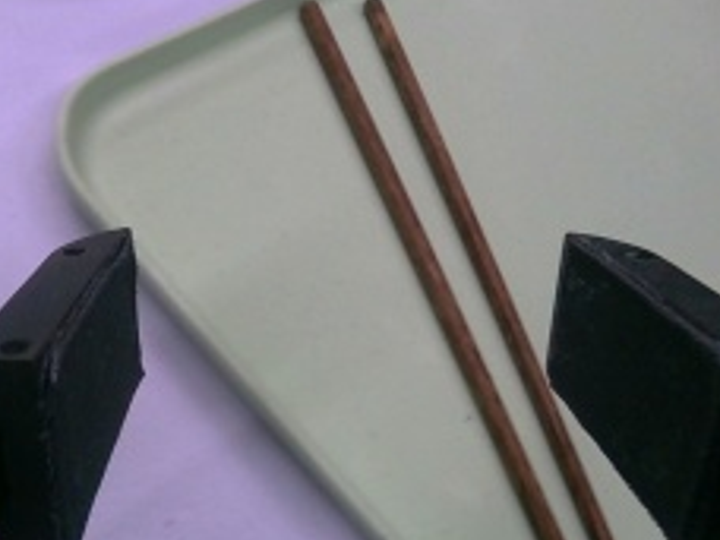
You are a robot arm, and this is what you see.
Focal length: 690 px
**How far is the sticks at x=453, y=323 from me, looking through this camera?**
~7.8 in

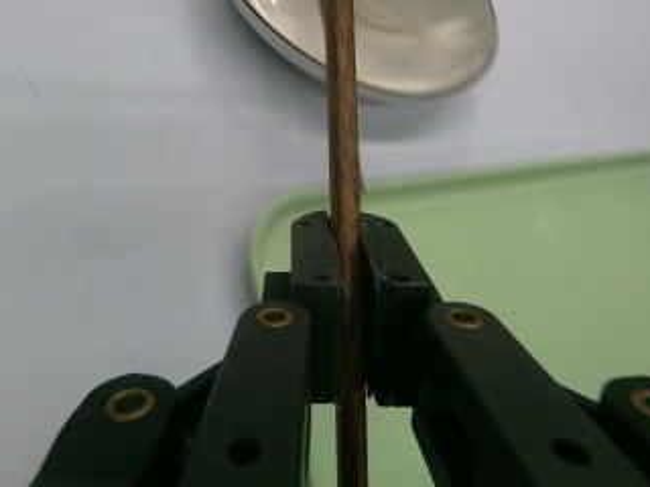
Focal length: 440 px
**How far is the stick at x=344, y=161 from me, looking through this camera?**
~3.9 in

